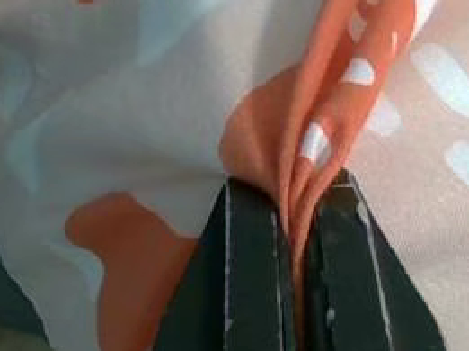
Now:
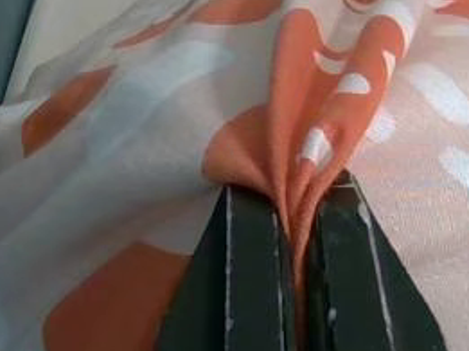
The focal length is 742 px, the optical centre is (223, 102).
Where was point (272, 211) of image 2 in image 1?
on the gripper
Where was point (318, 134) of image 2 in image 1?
moved
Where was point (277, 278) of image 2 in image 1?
on the gripper
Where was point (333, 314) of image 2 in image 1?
on the gripper
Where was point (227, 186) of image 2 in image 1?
on the gripper
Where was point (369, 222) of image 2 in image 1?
on the gripper
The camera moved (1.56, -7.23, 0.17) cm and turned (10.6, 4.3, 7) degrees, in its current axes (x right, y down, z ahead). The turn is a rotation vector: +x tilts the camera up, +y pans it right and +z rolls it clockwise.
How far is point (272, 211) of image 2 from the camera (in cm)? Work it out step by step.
Match in image 1: it moves with the camera, so can't triangulate
Depth by eye ≈ 9.2 cm
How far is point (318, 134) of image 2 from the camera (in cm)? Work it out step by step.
Match in image 1: it moved, so can't triangulate
Depth by eye ≈ 10.7 cm
